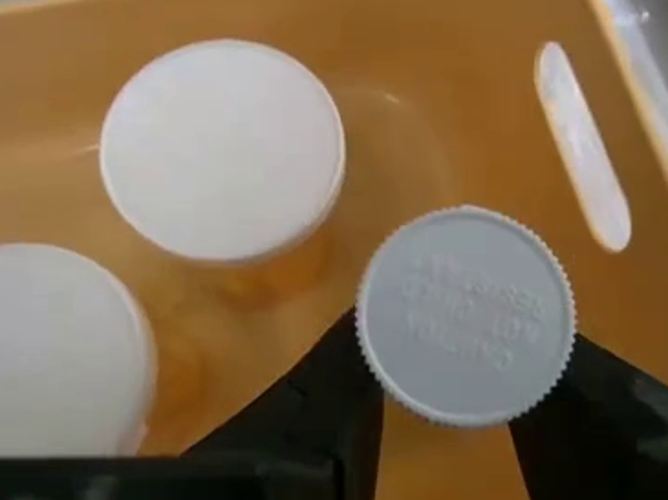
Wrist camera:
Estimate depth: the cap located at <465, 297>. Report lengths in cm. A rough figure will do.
7 cm
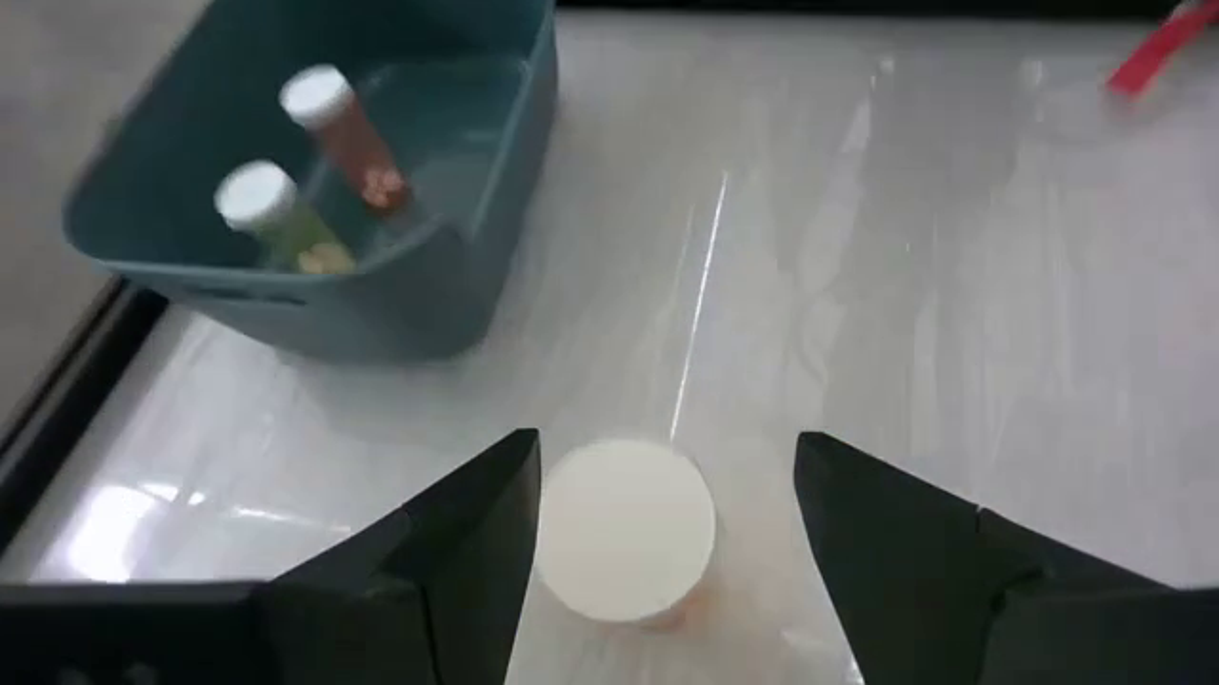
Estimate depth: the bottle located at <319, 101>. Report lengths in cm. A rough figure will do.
24 cm
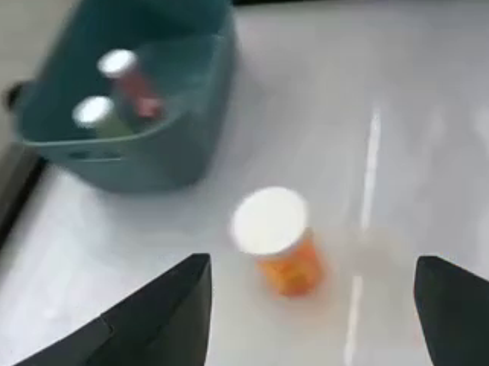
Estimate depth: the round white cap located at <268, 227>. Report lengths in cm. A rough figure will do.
28 cm
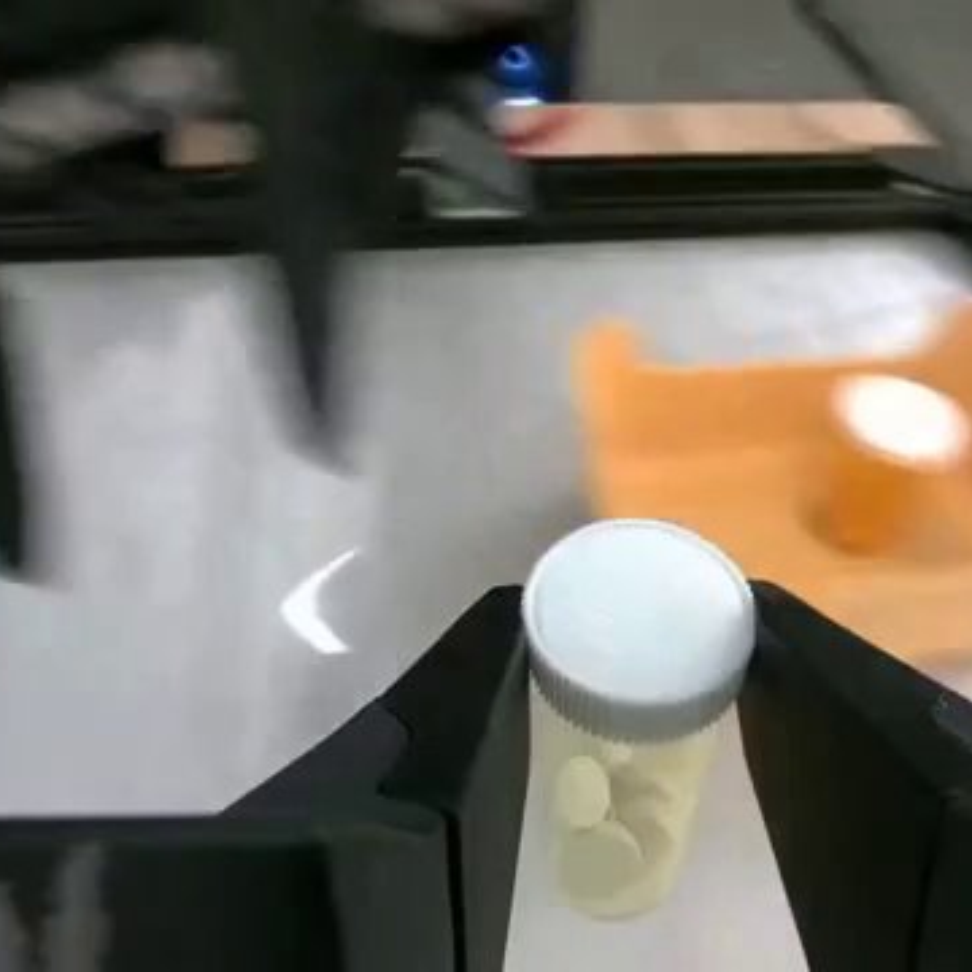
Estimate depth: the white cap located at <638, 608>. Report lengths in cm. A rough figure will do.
10 cm
